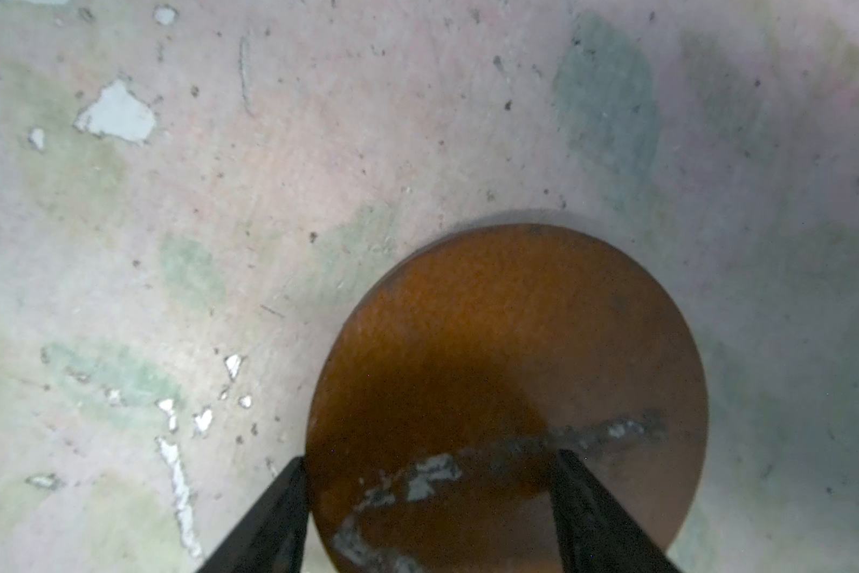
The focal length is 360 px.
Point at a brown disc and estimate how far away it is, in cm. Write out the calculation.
Pixel: (517, 347)
Endpoints: (314, 398), (706, 398)
Apparent size = 706 - 314 = 392 px
Physical size ≈ 10.8 cm
Depth = focal length * physical size / apparent size = 360 * 10.8 / 392 = 9.9 cm
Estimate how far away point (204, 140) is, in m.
0.094
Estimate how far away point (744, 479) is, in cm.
11.8
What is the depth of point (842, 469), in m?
0.121
